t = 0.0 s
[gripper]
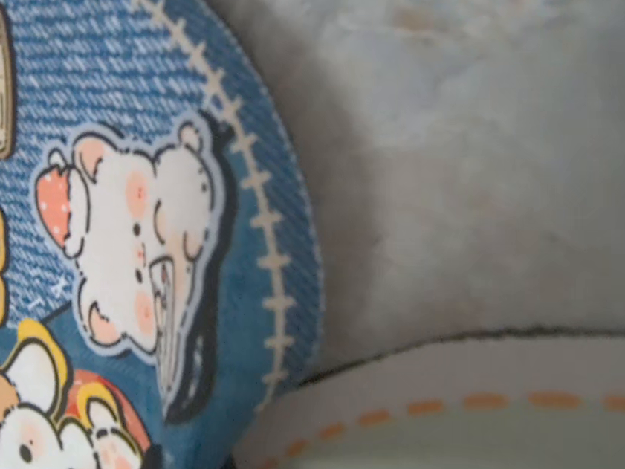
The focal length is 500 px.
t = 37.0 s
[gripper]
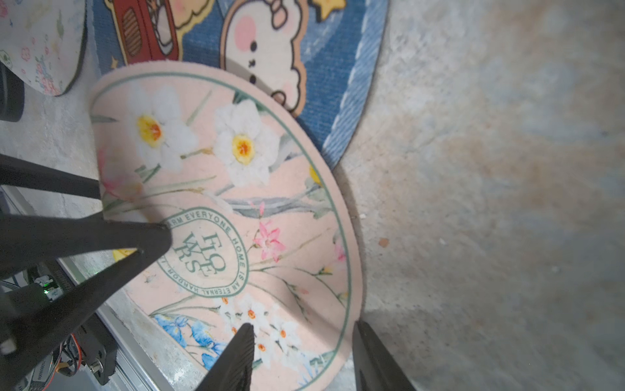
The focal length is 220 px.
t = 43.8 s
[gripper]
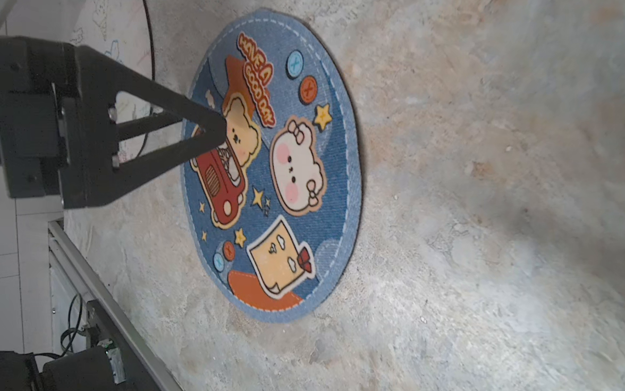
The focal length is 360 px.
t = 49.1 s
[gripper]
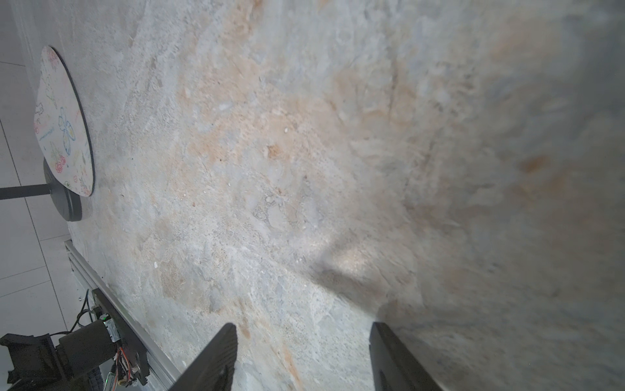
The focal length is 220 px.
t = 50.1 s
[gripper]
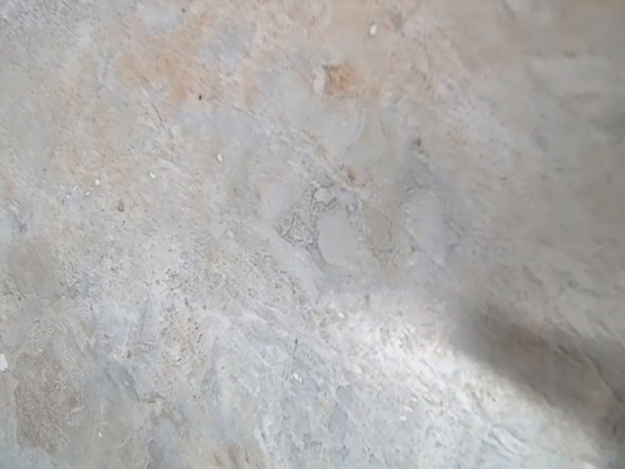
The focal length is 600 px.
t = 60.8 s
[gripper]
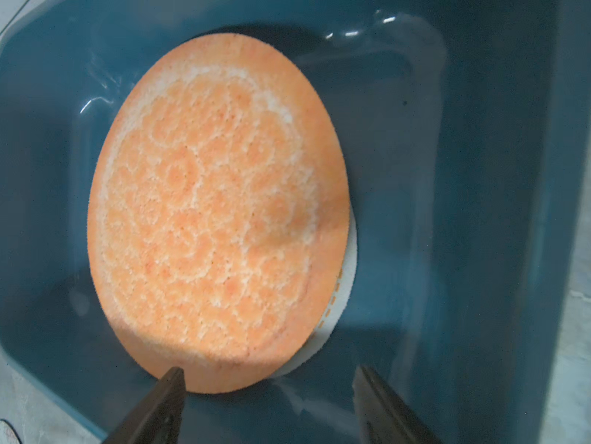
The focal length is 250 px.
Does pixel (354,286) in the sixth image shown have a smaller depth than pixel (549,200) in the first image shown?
nope
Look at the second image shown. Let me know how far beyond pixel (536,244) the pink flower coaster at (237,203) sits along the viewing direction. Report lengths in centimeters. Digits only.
4.1
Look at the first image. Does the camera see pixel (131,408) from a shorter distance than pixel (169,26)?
nope
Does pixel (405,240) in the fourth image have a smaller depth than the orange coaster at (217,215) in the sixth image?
yep
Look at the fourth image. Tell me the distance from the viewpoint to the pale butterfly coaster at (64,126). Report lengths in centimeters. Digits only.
31.3
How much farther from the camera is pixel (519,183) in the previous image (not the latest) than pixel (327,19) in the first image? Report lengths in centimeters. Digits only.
2.9
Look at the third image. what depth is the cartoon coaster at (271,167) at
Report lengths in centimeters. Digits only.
23.0
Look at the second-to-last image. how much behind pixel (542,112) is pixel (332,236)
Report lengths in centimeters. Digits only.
3.6
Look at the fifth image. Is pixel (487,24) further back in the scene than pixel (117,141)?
nope
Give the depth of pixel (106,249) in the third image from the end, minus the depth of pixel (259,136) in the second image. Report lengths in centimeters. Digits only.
24.8
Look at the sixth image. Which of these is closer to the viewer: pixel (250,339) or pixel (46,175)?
pixel (250,339)
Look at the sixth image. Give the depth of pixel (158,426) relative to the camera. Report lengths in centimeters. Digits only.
6.6
